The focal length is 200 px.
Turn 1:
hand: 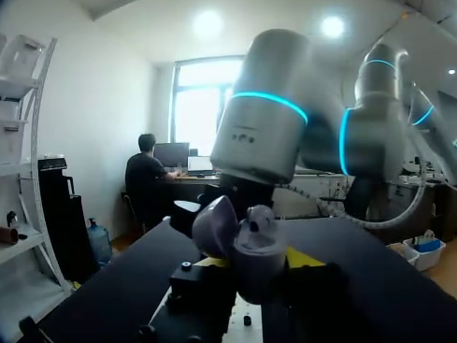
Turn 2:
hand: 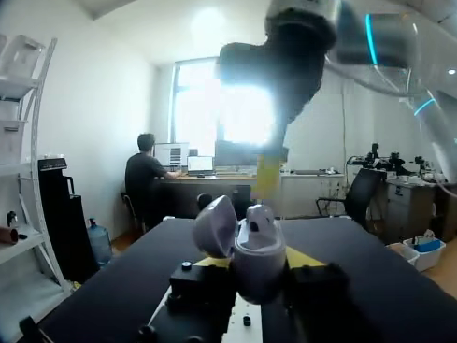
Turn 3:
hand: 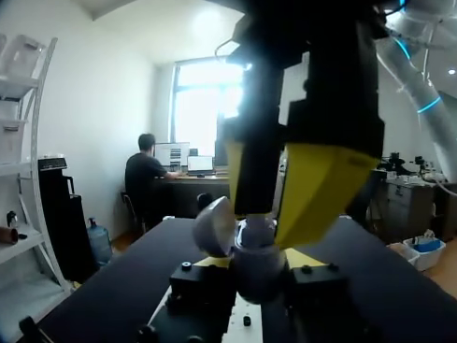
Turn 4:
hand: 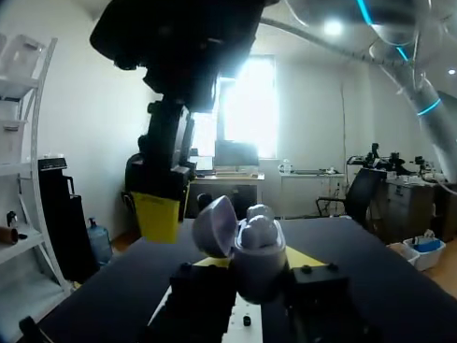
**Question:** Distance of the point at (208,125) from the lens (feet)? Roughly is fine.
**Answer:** 10

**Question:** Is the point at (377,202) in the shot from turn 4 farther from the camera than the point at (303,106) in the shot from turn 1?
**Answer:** Yes

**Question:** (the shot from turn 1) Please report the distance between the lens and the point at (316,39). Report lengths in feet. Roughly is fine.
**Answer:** 7

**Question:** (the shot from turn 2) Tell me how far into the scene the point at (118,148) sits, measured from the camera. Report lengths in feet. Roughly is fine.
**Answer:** 7

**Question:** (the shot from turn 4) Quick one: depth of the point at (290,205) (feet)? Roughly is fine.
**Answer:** 8

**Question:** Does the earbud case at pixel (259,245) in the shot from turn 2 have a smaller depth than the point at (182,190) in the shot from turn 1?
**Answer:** Yes

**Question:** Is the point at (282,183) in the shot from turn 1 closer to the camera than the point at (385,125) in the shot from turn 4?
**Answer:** Yes

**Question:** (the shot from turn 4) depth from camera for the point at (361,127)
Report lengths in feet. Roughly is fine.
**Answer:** 8

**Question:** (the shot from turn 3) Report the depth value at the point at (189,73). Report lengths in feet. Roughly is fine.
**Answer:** 10

